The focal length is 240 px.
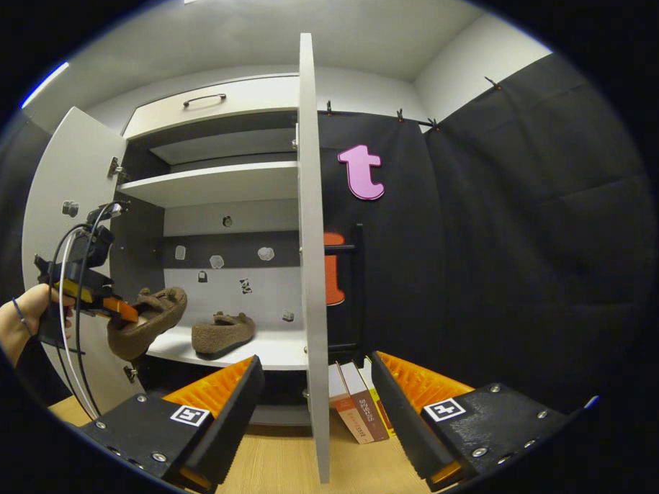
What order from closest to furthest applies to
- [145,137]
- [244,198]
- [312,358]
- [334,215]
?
[312,358], [145,137], [244,198], [334,215]

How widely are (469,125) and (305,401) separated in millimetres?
1264

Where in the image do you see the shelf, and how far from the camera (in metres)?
(273,352), 0.449 metres

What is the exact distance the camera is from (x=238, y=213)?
66.8 centimetres

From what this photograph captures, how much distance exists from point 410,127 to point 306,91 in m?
0.987

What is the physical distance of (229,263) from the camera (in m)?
0.654

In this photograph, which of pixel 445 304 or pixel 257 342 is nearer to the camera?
pixel 257 342

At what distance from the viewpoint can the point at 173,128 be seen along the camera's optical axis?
0.384 m

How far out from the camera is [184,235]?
635mm

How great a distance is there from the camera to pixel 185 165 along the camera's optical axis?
2.040 feet

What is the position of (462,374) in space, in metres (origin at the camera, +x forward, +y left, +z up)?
(0.678, -0.548, -0.577)

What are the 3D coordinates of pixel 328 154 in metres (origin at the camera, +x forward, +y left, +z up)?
(0.819, -0.002, 0.402)

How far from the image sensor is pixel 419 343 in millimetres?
781

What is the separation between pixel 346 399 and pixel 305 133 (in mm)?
459

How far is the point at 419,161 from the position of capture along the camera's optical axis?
0.885 metres

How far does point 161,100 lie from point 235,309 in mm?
753

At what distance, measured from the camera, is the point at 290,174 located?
47.8 centimetres
